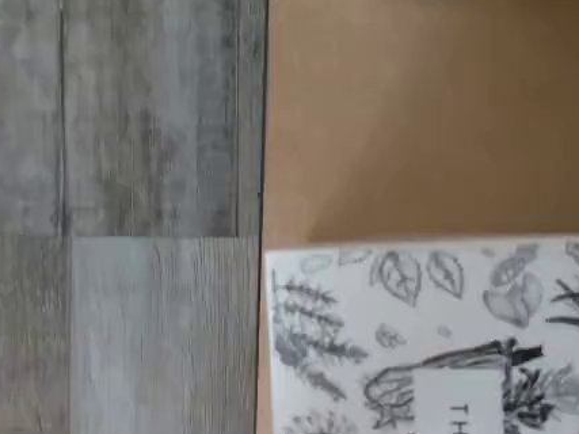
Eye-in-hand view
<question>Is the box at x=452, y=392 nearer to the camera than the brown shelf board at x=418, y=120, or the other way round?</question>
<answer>The nearer one is the box.</answer>
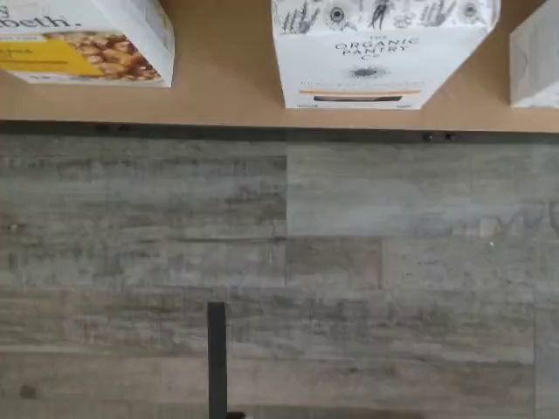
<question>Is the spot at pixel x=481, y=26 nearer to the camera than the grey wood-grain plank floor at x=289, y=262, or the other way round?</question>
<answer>The nearer one is the spot at pixel x=481, y=26.</answer>
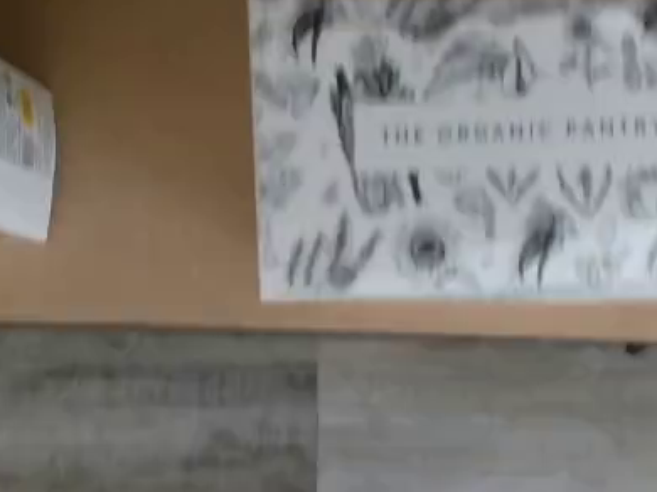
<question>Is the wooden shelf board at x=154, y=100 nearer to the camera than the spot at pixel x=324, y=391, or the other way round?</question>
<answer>The nearer one is the wooden shelf board at x=154, y=100.</answer>
